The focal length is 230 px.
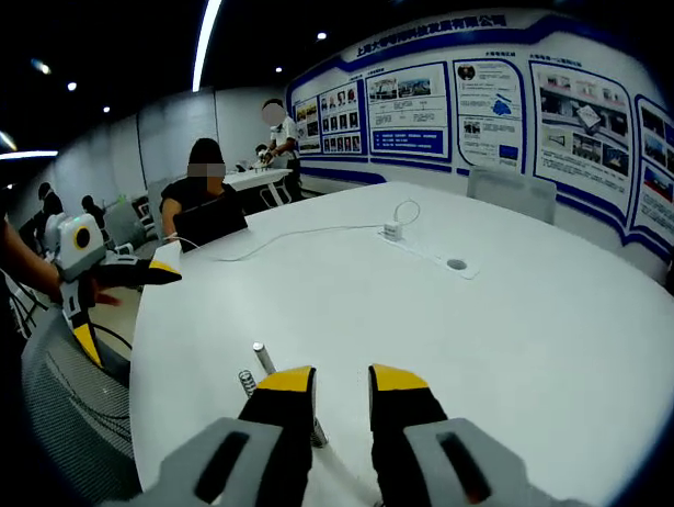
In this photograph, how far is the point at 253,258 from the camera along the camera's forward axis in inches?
19.73

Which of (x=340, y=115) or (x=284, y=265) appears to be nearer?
(x=284, y=265)

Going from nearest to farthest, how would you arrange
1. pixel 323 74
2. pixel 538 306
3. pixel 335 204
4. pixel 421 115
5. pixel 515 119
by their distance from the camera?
pixel 538 306 → pixel 335 204 → pixel 515 119 → pixel 421 115 → pixel 323 74

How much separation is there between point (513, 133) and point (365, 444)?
7.128ft

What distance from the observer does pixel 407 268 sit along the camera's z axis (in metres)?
0.415

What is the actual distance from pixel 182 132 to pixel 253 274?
15.204ft

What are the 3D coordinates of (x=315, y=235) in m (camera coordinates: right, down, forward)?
(-0.056, -0.046, 0.589)

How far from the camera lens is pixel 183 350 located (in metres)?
0.260

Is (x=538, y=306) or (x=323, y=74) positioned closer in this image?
(x=538, y=306)

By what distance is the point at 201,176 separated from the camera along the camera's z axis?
0.940 meters

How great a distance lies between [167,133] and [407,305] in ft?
16.198

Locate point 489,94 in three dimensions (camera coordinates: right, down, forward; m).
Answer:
(1.290, -1.379, 1.302)

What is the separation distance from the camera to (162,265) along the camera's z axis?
0.232 meters

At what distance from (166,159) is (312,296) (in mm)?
4716

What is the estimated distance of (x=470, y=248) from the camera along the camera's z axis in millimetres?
461

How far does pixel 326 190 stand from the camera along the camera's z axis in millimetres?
4113

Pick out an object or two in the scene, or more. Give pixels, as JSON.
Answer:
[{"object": "dark ceiling", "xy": [100, 53]}]

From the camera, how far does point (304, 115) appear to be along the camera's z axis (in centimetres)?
377.9
